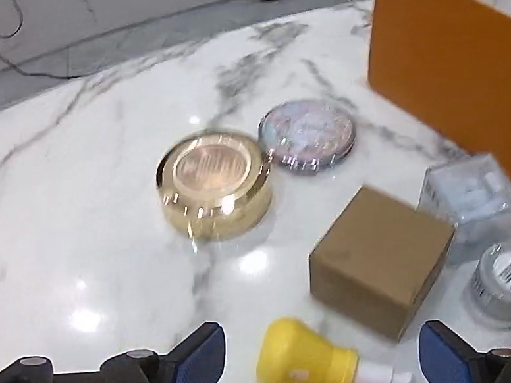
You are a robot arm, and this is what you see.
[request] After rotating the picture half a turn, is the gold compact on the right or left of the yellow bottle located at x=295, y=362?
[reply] right
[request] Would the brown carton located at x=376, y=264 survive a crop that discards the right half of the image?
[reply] no
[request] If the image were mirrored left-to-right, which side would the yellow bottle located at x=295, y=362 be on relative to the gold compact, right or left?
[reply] left
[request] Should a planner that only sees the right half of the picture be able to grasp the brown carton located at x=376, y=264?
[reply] yes
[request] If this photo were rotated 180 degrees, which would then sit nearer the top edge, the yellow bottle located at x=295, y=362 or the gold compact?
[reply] the yellow bottle
